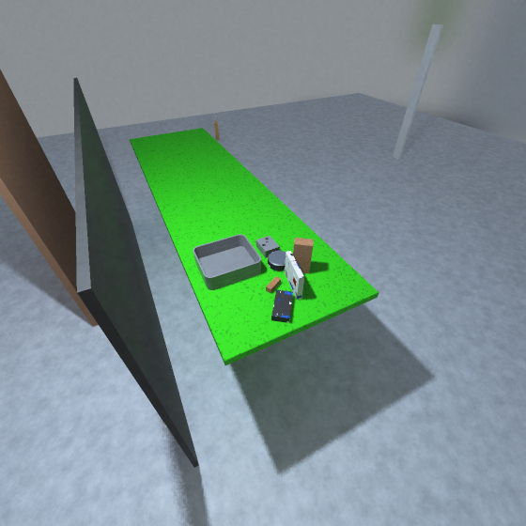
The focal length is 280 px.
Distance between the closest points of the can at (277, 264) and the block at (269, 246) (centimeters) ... 1.1
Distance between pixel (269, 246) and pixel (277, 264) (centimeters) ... 10.5
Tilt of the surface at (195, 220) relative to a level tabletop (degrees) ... 0
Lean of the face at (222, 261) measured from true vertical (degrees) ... 90
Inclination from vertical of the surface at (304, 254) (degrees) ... 0
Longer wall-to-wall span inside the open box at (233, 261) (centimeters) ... 19.7
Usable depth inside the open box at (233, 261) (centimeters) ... 5.6
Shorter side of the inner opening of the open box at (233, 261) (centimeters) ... 17.2
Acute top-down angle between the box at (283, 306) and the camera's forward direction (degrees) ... 10
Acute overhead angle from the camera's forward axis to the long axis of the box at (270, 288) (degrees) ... 36
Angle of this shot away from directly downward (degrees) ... 48
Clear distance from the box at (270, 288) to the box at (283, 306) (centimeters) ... 1.6
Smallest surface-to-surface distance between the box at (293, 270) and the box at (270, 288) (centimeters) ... 2.8
